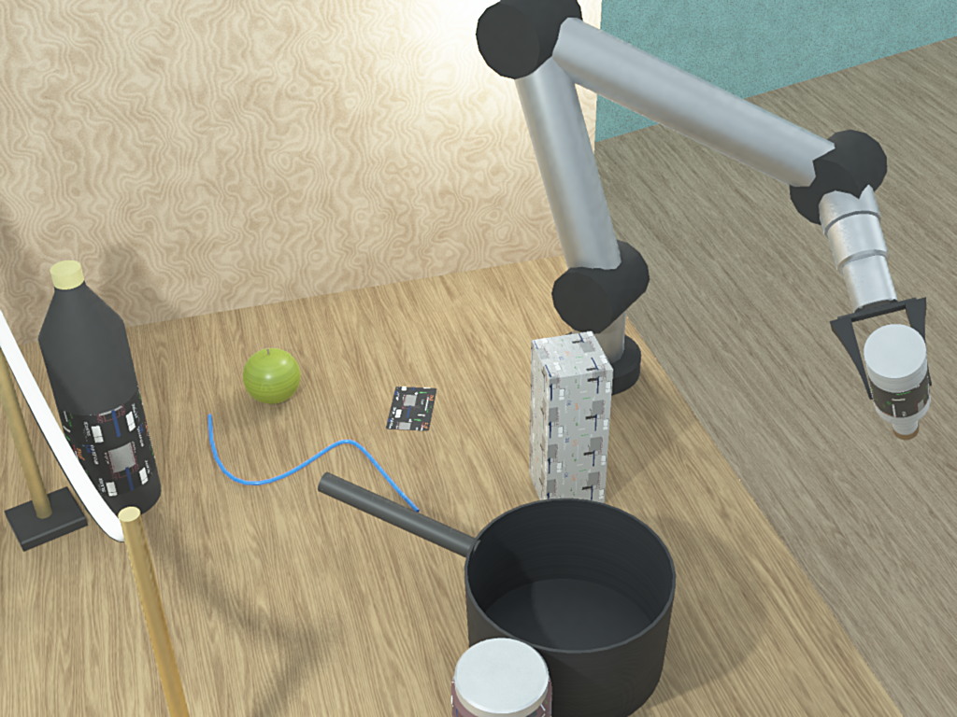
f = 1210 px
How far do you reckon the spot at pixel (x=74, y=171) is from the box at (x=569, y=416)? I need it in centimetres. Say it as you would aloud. Seventy-two centimetres.
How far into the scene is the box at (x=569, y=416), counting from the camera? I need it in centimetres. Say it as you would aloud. One hundred thirty centimetres.
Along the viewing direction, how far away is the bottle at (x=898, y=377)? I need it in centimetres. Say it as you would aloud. One hundred twenty-three centimetres.
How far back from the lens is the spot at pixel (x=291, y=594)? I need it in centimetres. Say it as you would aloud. One hundred twenty-eight centimetres.
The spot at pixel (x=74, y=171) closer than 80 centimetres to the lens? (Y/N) N.
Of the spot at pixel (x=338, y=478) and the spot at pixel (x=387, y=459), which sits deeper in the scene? The spot at pixel (x=387, y=459).
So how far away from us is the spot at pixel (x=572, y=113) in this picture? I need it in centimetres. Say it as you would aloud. One hundred forty centimetres.
